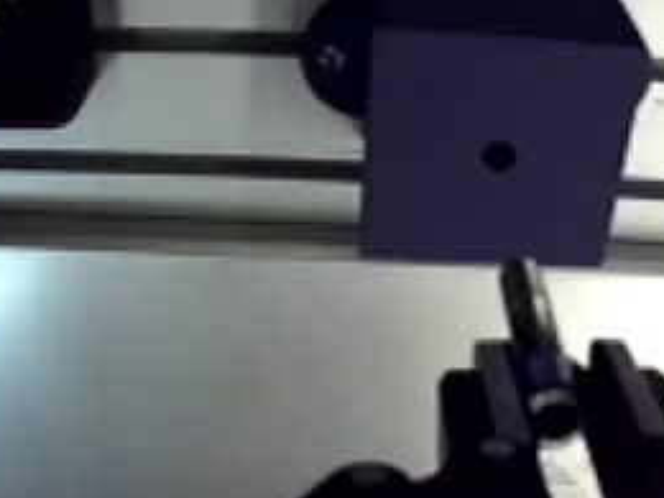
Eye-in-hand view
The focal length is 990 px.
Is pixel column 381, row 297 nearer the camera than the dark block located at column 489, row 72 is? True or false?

false

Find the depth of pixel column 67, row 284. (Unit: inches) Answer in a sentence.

The range from the camera to pixel column 67, row 284 is 15.0 inches.

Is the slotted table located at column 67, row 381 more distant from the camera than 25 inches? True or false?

false

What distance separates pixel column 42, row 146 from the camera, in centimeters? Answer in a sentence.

The range from the camera to pixel column 42, row 146 is 35.7 centimeters.

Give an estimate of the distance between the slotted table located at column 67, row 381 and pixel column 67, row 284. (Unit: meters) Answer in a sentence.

The actual distance between the slotted table located at column 67, row 381 and pixel column 67, row 284 is close to 0.055 meters.

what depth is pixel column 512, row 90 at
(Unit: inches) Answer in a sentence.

The distance between the lens and pixel column 512, row 90 is 10.2 inches.

